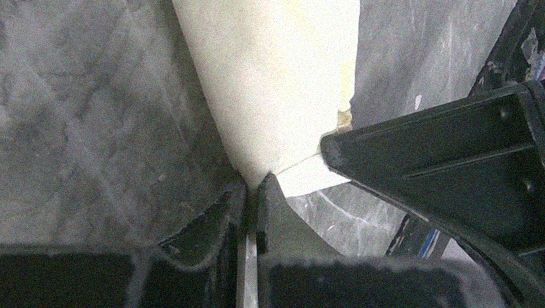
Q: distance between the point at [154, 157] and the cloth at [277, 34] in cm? Looks like 5.6 centimeters.
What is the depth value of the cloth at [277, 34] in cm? Roughly 12.0 centimeters from the viewpoint.
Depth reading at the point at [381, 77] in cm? That's 20.8 centimeters.
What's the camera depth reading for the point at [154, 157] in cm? I'd say 12.4 centimeters.
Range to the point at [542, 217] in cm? About 14.4 centimeters.
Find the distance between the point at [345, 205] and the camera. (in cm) Maybe 22.2 centimeters.
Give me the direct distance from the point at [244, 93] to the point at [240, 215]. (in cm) Just about 4.2 centimeters.
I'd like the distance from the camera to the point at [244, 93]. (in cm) About 12.2 centimeters from the camera.
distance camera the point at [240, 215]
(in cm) The point at [240, 215] sits about 10.0 centimeters away.
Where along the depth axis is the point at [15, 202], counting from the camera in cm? I'd estimate 9.9 centimeters.
